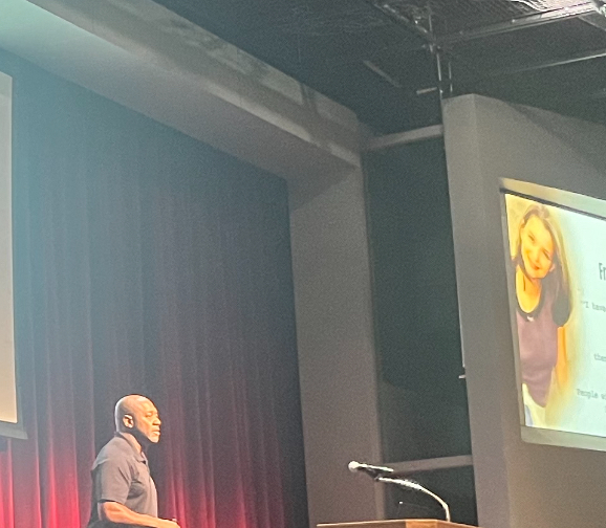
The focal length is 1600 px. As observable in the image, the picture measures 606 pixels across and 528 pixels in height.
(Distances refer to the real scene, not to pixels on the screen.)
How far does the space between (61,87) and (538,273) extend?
3.45 meters

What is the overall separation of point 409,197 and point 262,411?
1.84 m

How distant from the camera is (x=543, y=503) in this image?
9.97 metres

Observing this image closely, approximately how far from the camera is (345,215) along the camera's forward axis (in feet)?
35.4

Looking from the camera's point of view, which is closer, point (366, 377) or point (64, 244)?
point (64, 244)

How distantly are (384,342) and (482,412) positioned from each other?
996mm

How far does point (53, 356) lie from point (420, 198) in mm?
3276

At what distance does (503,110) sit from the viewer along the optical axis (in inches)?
420

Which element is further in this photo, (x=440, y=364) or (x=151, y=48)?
(x=440, y=364)

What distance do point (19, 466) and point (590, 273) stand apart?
4.54 metres

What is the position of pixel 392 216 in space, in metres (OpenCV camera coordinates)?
(0.61, -0.32, 10.93)

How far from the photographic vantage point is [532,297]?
10.5 m

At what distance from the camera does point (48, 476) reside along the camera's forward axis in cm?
841

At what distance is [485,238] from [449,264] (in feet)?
1.84

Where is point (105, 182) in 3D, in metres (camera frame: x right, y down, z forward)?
(-1.15, -0.48, 9.29)

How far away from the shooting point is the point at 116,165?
9.42 metres

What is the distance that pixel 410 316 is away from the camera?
1077 cm

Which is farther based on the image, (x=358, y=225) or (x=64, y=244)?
(x=358, y=225)

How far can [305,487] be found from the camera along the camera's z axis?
10.6 m

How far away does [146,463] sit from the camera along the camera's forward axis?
5.27 meters

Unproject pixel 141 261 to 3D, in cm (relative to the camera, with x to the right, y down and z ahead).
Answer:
(-96, -2, 944)
